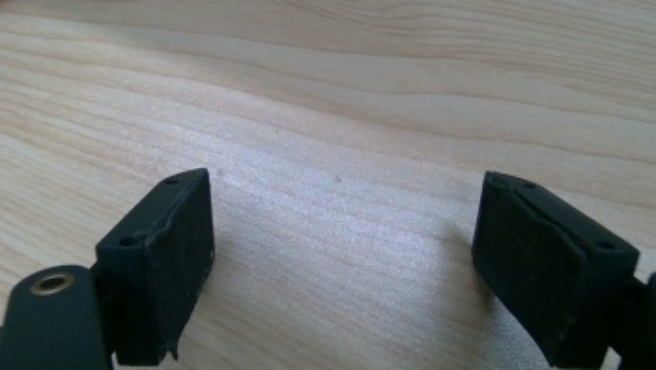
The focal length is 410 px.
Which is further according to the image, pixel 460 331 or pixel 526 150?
pixel 526 150

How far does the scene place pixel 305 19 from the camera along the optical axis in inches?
5.77

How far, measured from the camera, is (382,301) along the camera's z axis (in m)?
0.101

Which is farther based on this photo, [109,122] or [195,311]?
[109,122]

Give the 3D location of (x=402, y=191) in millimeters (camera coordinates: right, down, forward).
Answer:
(21, 2, 116)

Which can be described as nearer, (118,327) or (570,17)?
(118,327)

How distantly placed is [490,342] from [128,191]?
102 mm

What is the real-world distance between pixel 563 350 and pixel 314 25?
123mm

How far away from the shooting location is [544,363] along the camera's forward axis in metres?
0.096

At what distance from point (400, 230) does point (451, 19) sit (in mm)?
86

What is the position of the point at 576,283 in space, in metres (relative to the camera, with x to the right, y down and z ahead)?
(0.038, 0.015, 0.064)

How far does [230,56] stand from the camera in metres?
0.137

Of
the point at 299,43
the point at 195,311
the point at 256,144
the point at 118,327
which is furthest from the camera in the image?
the point at 299,43

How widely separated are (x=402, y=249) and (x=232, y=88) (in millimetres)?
73

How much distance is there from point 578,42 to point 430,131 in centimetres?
7.0

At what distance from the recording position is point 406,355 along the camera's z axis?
0.313 ft

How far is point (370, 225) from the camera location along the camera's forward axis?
0.110 meters

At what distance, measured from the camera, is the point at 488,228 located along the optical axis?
0.287 ft

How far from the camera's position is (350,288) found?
0.102 meters

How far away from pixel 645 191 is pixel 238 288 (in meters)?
0.117

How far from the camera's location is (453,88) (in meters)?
0.134

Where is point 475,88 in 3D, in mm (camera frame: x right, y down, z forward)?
(48, -31, 134)

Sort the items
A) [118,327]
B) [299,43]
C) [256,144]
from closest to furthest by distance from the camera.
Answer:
[118,327], [256,144], [299,43]
